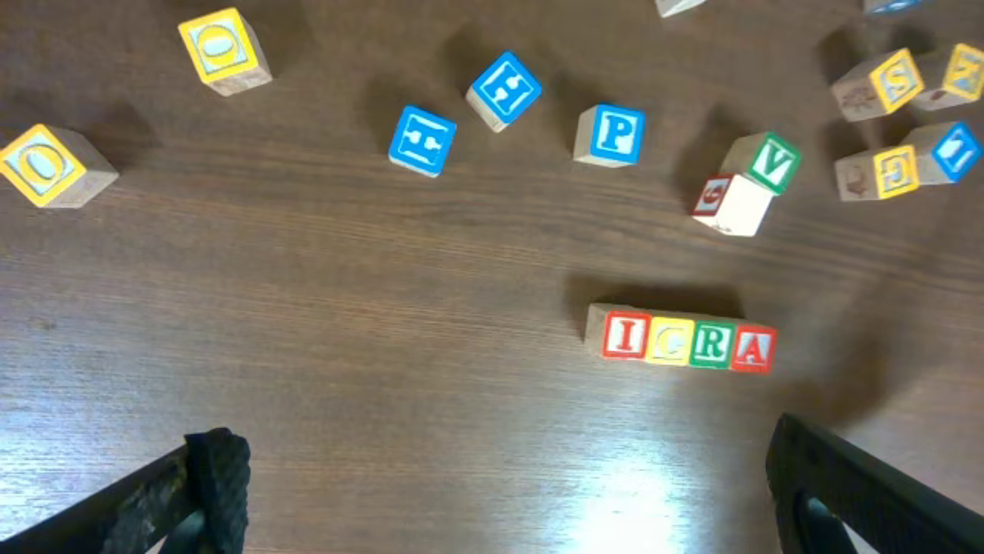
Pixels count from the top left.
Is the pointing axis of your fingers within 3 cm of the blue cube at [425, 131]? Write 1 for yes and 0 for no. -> 0
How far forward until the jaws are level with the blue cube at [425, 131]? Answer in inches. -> 8
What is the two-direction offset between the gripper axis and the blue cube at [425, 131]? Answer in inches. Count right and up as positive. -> -1, 1
